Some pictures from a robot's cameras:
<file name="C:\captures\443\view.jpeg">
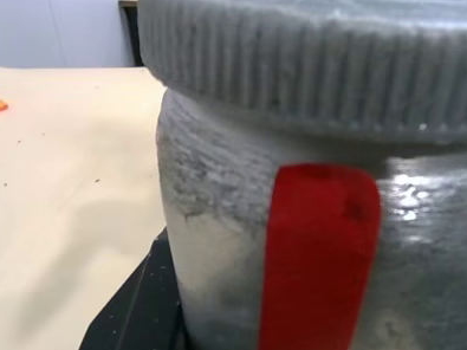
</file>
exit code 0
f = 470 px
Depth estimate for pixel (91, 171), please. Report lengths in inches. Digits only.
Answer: 17.0
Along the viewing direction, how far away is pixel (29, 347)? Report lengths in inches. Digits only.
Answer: 10.3
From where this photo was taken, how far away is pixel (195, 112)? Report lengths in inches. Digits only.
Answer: 2.3
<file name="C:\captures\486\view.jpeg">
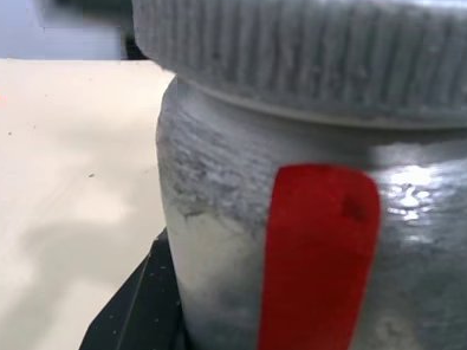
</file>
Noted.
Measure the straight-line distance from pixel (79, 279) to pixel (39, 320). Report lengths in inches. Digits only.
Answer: 1.4
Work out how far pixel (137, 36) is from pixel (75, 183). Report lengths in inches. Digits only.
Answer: 14.0
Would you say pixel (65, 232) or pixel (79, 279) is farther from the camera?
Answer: pixel (65, 232)
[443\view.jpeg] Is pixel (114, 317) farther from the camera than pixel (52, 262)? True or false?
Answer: false
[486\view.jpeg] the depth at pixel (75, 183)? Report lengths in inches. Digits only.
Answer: 15.6
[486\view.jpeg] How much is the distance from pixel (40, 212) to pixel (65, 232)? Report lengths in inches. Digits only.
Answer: 1.5
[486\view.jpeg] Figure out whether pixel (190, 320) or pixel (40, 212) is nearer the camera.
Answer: pixel (190, 320)
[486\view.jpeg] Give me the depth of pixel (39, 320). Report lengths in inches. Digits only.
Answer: 10.4
